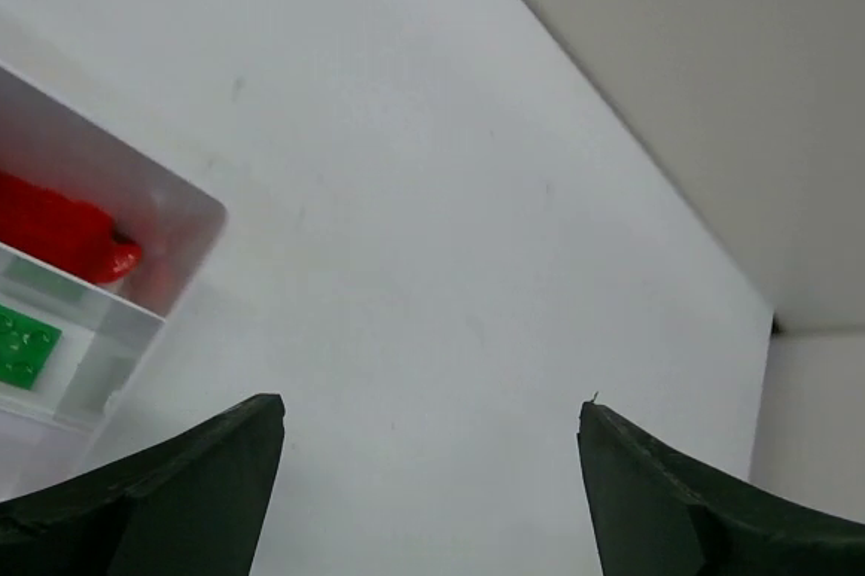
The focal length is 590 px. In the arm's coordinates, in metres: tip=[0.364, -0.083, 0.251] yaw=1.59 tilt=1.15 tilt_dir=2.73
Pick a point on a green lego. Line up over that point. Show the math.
Green lego: at (15, 343)
Where the gripper would land: (152, 406)
Offset right in the image ~ -0.066 m
Offset up in the image ~ 0.028 m
Image right, in the arm's axes = (cos(yaw), sin(yaw)) = (cos(1.59), sin(1.59)) = (-0.019, 1.000)
Image up, in the arm's axes = (-sin(yaw), cos(yaw)) = (-1.000, -0.019)
Move = offset right * image right + offset up * image up = -0.066 * (-0.019, 1.000) + 0.028 * (-1.000, -0.019) = (-0.027, -0.067) m
Target = tip + move = (0.364, -0.083) + (-0.027, -0.067) = (0.337, -0.150) m
Length of the move = sqrt((-0.027)**2 + (-0.067)**2) = 0.072 m
Lined up before moving (within 0.02 m)? 0.072 >= 0.02, so no
